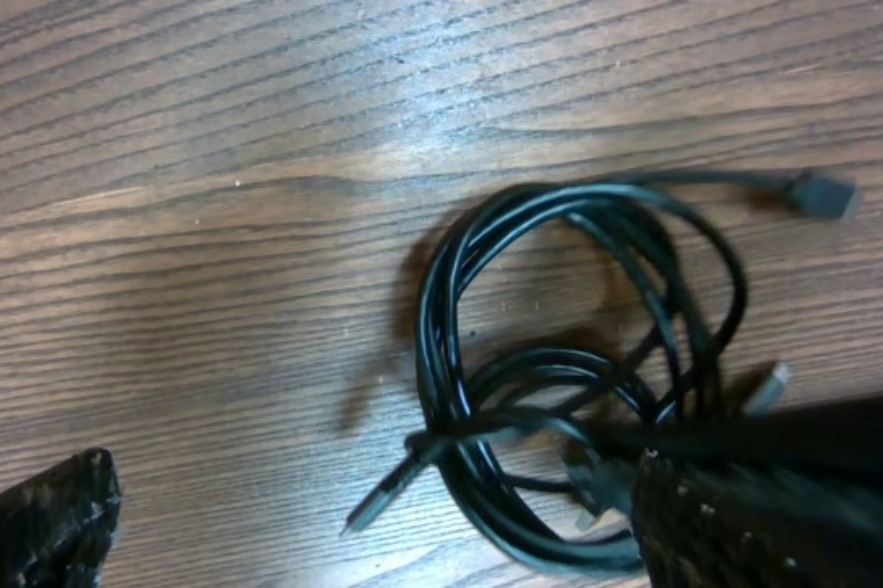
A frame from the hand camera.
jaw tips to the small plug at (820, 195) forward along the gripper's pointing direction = 13 centimetres.
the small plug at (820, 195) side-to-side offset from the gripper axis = 17 centimetres right.
